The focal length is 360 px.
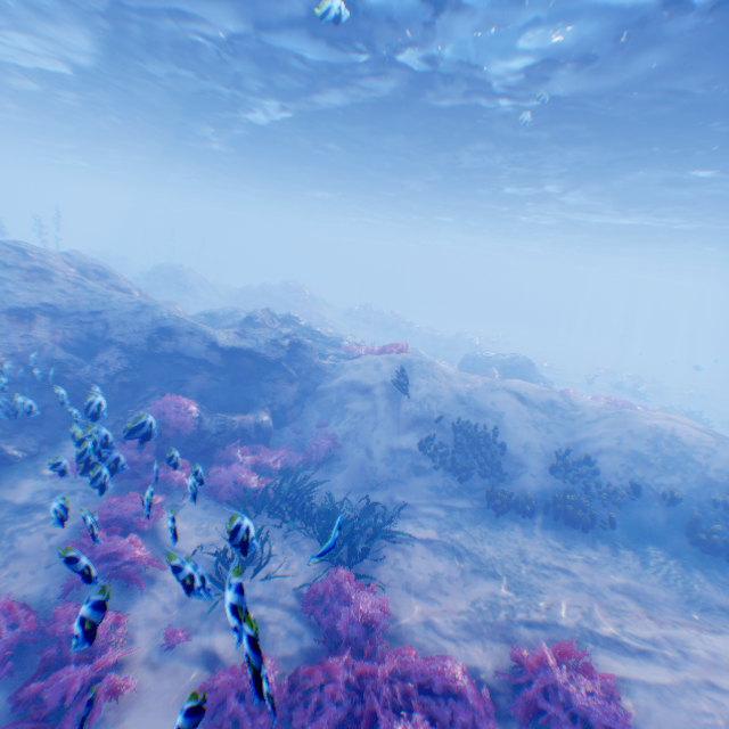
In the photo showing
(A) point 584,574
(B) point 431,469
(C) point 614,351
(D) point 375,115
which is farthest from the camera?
(C) point 614,351

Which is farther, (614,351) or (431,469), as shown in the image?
(614,351)

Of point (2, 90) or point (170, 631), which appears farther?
point (2, 90)

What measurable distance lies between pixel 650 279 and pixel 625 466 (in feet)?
255

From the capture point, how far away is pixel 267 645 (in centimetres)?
628

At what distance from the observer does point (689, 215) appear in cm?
2323

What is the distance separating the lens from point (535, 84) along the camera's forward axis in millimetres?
11453

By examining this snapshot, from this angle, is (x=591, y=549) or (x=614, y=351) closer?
(x=591, y=549)

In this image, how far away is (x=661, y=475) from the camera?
10.0 m

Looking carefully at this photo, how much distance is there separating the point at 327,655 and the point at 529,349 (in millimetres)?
45161

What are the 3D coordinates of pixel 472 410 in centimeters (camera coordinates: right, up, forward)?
(381, -163, 1291)

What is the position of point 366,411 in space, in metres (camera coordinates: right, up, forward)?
(0.06, -1.68, 12.98)

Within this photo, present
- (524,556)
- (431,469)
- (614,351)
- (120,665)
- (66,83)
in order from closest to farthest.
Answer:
(120,665) → (524,556) → (431,469) → (66,83) → (614,351)

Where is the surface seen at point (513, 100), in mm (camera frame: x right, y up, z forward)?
(5139, 9116, 12602)

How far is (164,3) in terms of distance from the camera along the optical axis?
10.3 metres

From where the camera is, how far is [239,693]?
530cm

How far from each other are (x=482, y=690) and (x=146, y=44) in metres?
19.7

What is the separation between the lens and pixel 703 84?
33.6 feet

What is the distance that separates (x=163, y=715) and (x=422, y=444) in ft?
27.4

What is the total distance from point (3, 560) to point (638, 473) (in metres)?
14.7

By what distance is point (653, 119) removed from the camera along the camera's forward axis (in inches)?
489

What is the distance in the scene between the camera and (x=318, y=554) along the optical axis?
10.3ft

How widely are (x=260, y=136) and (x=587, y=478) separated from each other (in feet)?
73.7
